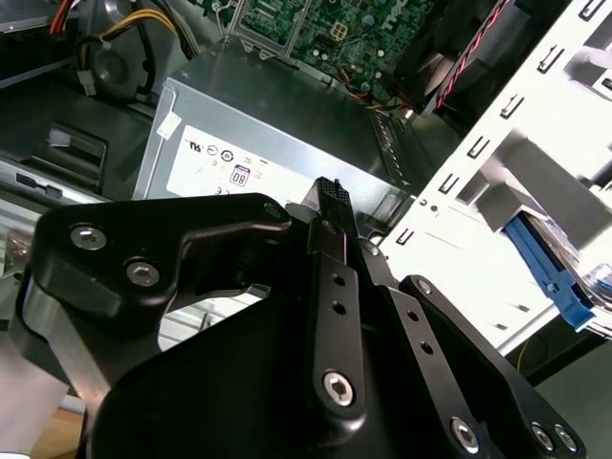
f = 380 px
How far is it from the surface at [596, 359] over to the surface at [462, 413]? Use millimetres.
I'd say 2083 mm.
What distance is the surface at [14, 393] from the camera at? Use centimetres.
It's about 35.7 cm away.
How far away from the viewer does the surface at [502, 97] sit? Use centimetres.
Estimated at 16.4 cm.
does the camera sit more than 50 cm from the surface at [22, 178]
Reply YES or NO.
NO
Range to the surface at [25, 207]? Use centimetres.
20.8 cm from the camera.
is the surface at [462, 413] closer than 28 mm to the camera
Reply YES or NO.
NO
